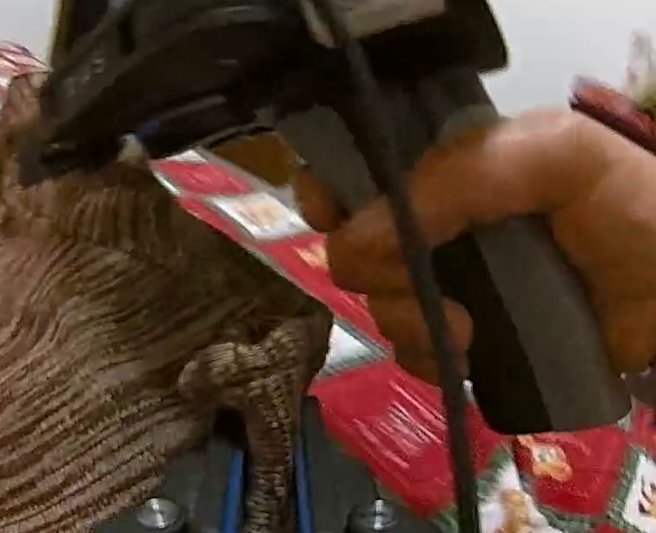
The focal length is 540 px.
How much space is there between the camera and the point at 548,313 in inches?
5.25

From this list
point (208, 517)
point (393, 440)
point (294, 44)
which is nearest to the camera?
point (208, 517)

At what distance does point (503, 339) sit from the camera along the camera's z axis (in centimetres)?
13.6

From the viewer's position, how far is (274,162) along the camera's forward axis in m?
2.339

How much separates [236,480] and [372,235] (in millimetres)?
65

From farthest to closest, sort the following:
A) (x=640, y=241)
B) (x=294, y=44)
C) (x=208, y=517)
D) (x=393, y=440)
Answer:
(x=393, y=440)
(x=640, y=241)
(x=294, y=44)
(x=208, y=517)

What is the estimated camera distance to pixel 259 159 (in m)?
2.395

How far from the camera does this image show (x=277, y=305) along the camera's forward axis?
15.5 centimetres

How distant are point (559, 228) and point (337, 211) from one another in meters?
0.060

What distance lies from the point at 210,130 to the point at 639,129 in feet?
3.556

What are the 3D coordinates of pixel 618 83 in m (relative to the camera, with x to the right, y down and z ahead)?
(0.897, -0.552, 1.380)

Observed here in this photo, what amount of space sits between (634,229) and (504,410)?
60 millimetres

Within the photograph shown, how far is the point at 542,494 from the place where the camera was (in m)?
0.250

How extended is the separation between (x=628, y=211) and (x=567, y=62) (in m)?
1.654

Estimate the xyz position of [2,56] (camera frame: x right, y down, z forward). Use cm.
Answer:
(-64.0, -42.9, 86.1)

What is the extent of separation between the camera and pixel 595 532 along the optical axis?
0.760 ft

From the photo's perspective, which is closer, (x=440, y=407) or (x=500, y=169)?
(x=500, y=169)

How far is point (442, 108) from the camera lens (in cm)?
13.3

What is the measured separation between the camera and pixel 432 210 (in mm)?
128

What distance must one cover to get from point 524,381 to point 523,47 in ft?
5.721

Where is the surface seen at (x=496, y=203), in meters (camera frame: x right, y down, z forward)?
(0.042, -0.015, 0.127)

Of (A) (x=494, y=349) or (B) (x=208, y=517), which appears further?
(A) (x=494, y=349)

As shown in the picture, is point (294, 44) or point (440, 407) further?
point (440, 407)
